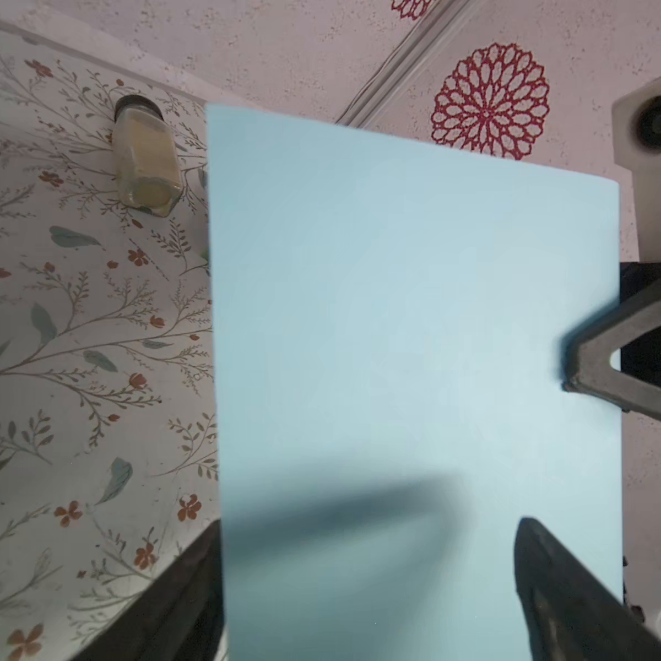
left-right and up-down from the gripper axis to the sheet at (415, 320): right: 0 inches, up: 2 inches
remaining fingertip advance to the sheet: 1 inch
